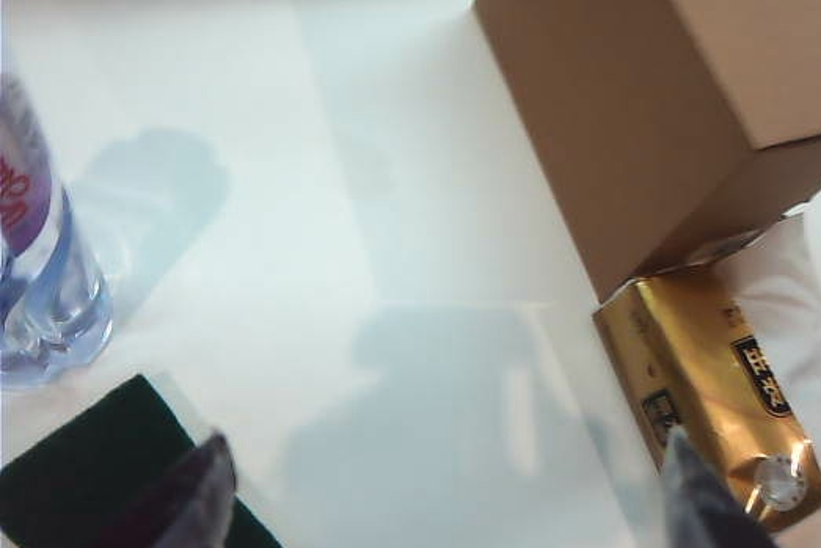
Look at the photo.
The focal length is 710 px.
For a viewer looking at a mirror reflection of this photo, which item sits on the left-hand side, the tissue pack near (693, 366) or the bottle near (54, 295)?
the tissue pack

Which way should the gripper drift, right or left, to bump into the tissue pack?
right

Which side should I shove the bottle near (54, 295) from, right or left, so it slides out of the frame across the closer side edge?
right

